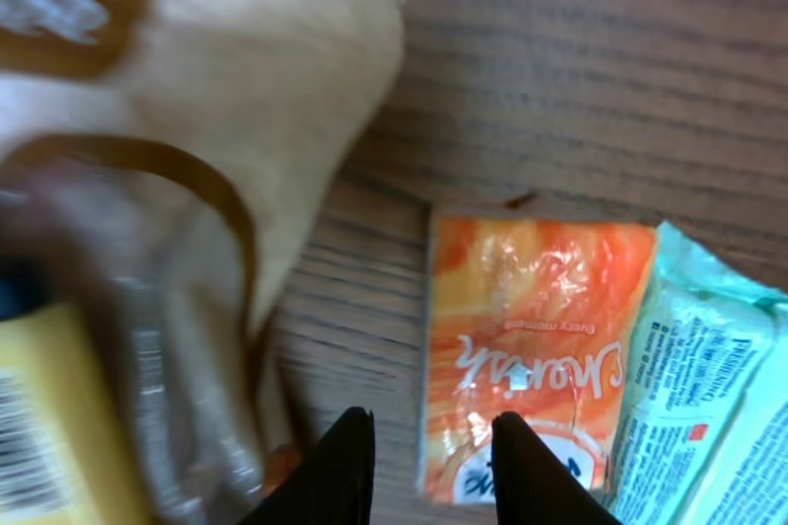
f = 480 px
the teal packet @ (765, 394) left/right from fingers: 8cm to the right
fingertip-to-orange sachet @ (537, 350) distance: 4cm
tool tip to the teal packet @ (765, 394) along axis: 2cm
